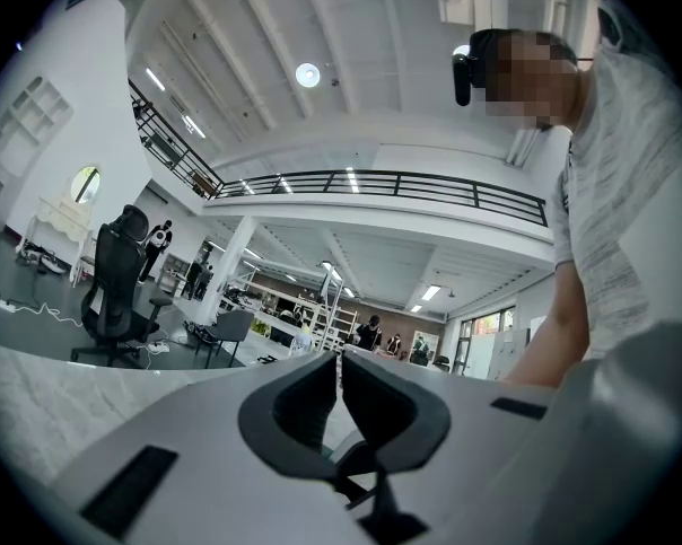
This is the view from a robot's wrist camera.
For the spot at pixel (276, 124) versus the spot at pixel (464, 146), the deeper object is the spot at pixel (276, 124).
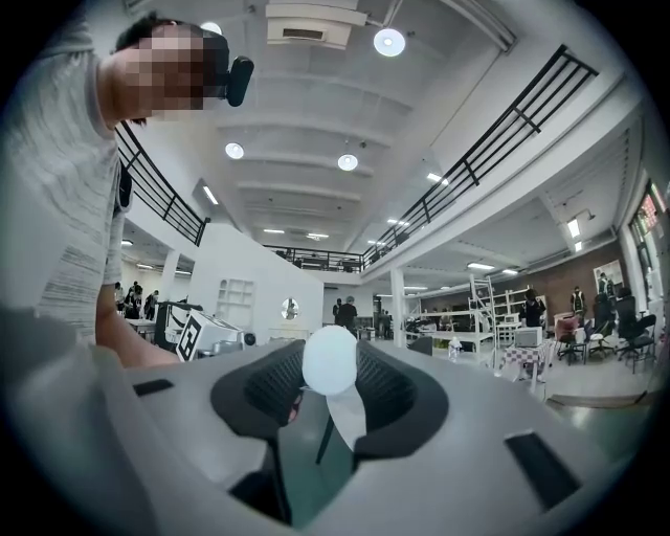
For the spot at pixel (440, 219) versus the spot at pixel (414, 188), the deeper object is the spot at pixel (414, 188).
